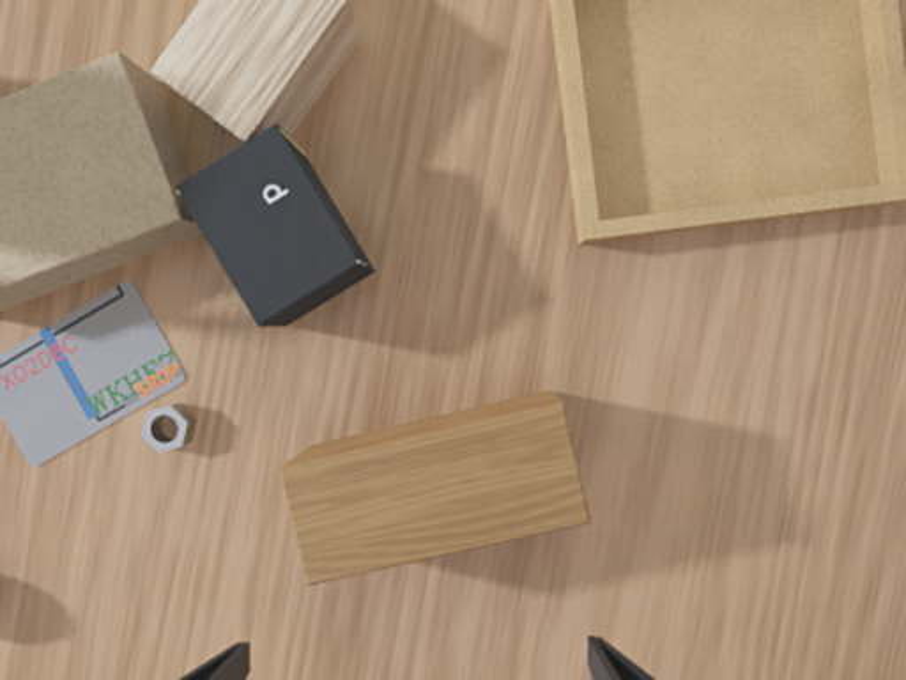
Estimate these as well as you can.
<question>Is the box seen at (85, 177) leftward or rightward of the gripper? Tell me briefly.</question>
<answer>Relative to the end effector, the box seen at (85, 177) falls on the left.</answer>
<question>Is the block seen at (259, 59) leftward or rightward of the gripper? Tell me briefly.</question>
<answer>Relative to the end effector, the block seen at (259, 59) falls on the left.</answer>
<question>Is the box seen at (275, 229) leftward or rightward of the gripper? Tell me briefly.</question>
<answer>Relative to the end effector, the box seen at (275, 229) falls on the left.</answer>
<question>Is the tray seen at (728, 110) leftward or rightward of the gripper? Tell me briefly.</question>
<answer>Relative to the end effector, the tray seen at (728, 110) falls on the right.</answer>
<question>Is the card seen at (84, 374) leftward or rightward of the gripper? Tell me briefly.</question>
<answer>Relative to the end effector, the card seen at (84, 374) falls on the left.</answer>
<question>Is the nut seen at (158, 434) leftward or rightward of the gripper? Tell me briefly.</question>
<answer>Relative to the end effector, the nut seen at (158, 434) falls on the left.</answer>
